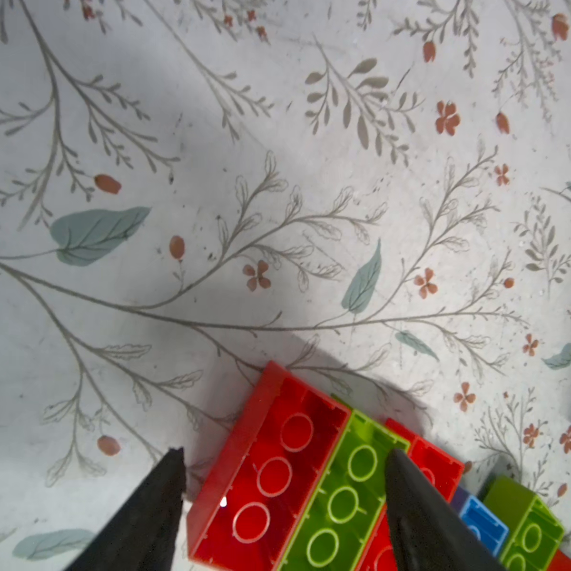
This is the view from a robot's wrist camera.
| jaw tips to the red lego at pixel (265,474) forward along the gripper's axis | 0.011 meters |
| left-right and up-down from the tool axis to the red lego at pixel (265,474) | left: 0.006 meters and down: 0.020 meters |
